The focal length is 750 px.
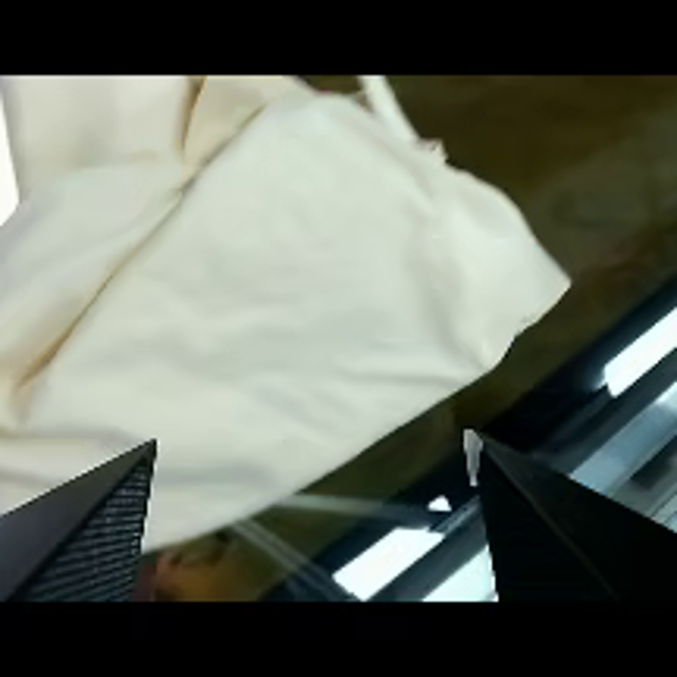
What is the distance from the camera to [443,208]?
1.478 ft

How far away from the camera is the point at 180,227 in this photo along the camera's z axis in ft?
1.208

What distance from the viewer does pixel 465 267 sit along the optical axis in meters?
0.466

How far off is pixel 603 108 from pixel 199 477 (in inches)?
14.82

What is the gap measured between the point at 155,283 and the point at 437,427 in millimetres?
222

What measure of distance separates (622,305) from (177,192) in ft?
1.215

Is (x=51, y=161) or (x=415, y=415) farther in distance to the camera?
(x=415, y=415)

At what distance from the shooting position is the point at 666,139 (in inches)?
22.70

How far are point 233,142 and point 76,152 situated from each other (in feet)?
0.256

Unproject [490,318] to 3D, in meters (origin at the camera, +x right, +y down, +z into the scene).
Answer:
(0.098, -0.013, 0.489)

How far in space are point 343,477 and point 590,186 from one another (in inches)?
10.77

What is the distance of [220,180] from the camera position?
377mm

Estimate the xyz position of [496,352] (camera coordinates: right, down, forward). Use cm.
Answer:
(10.3, 0.9, 49.7)

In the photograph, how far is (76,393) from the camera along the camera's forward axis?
0.349m

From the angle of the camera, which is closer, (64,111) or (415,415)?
(64,111)

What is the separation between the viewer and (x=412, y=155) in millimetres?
439

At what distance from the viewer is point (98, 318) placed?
1.152ft

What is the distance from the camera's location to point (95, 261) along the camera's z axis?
34.4 centimetres

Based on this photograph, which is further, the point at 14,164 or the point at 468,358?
the point at 468,358

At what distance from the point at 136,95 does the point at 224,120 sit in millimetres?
46

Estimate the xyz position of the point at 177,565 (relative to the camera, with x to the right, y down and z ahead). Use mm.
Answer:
(-86, 122, 399)
